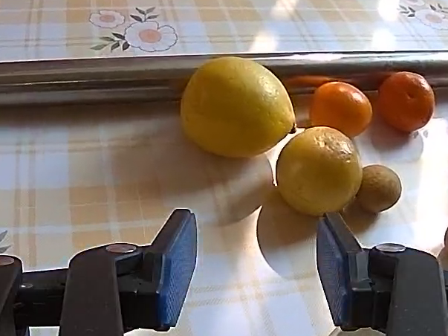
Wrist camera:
Suppose the frame gets spun around a half turn. Would the small brown fruit at pixel (381, 187) then be to the right or left of the large yellow fruit at pixel (236, 110)?
(A) right
(B) left
B
Mirror the photo across its vertical centre line. From the large yellow fruit at pixel (236, 110), which way is the small brown fruit at pixel (381, 187) now, left or right?
(A) right
(B) left
B
